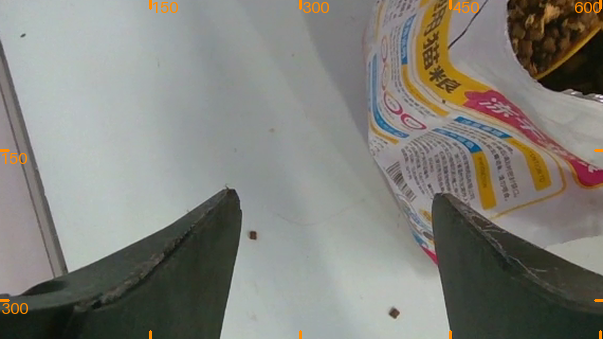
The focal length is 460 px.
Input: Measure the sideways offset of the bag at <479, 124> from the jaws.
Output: About 82 millimetres to the right, I think.
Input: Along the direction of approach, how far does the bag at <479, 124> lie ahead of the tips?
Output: It's 91 millimetres.
